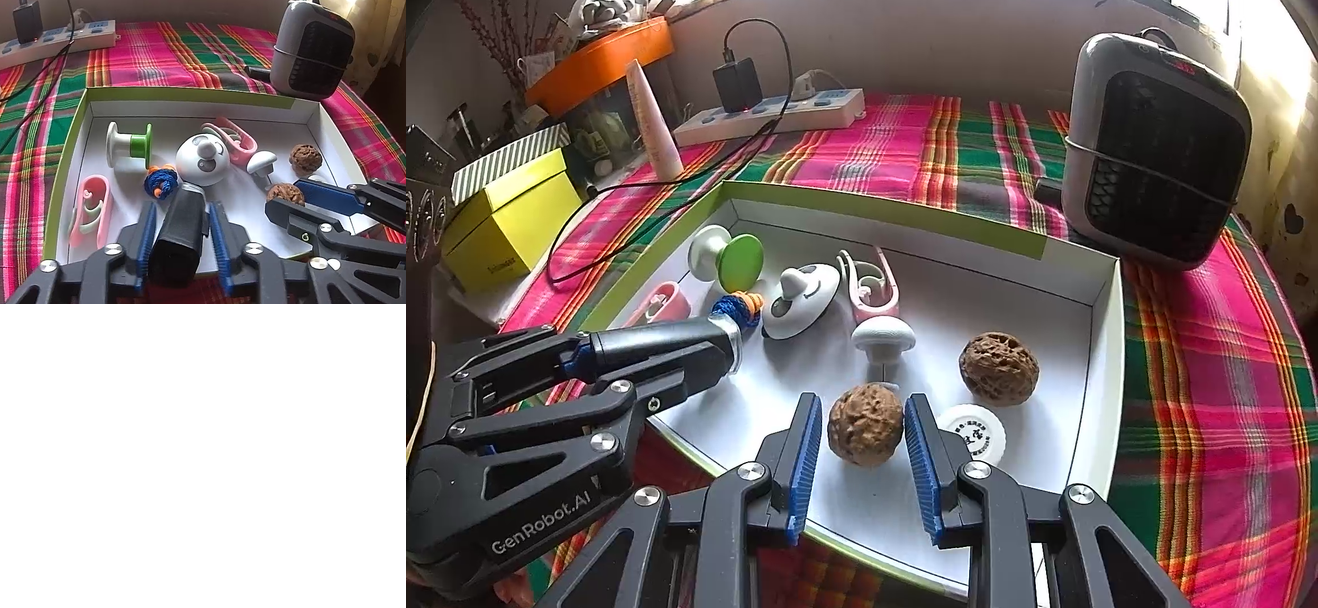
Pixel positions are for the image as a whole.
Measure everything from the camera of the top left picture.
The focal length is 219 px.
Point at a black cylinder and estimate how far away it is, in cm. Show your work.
Pixel: (178, 237)
Opposite edges: (159, 230), (203, 243)
Size in pixels = √((203 - 159)² + (243 - 230)²) = 46 px
Real size ≈ 2.0 cm
Distance = focal length × real size / size in pixels = 219 × 2.0 / 46 = 9.5 cm
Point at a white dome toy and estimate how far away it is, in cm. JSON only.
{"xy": [203, 160], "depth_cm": 15.6}
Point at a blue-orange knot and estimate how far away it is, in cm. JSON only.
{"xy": [160, 184], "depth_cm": 14.6}
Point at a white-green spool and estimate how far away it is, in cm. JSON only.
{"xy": [129, 149], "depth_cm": 15.1}
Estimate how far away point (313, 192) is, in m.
0.142
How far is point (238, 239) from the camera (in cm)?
8.5
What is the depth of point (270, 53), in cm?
37.0
